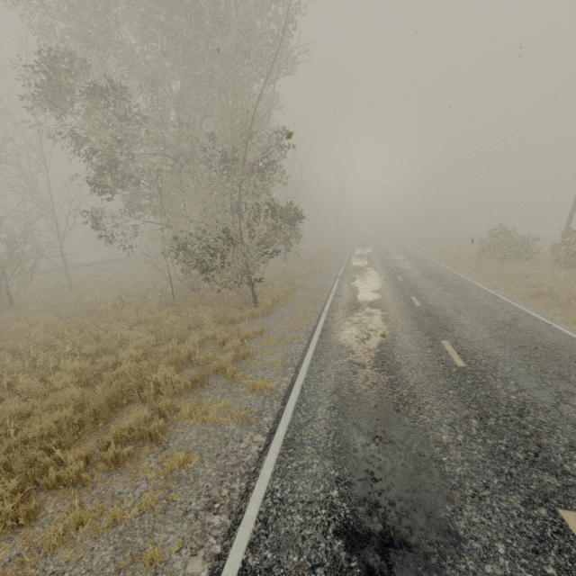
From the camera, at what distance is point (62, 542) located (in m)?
3.57

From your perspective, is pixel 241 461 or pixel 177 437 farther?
pixel 177 437

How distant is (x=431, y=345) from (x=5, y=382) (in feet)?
35.6

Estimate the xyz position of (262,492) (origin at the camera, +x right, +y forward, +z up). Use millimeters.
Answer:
(-347, 3900, -2773)

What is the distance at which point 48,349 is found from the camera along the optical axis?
9.55 metres

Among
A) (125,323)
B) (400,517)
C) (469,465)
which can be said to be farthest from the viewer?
(125,323)

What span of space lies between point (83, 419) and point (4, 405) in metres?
2.21

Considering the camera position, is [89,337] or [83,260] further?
[83,260]

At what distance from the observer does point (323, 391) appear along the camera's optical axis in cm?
609

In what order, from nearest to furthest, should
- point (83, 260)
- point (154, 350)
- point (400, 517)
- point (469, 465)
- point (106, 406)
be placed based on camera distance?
point (400, 517) → point (469, 465) → point (106, 406) → point (154, 350) → point (83, 260)

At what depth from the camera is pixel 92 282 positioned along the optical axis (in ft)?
70.9

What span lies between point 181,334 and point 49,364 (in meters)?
3.53

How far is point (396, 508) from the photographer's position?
349 centimetres

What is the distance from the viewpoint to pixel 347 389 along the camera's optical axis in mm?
6082

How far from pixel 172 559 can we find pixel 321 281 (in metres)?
16.3

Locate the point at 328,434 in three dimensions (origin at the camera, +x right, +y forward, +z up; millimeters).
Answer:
(688, 4836, -2456)

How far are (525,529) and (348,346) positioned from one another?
5227mm

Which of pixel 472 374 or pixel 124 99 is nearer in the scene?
pixel 472 374

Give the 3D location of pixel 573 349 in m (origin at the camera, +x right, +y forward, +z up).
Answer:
(7.20, 7.26, -1.55)

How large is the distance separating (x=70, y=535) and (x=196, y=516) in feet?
5.07

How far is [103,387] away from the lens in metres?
7.29

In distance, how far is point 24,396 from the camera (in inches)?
261

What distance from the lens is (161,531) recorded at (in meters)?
3.63
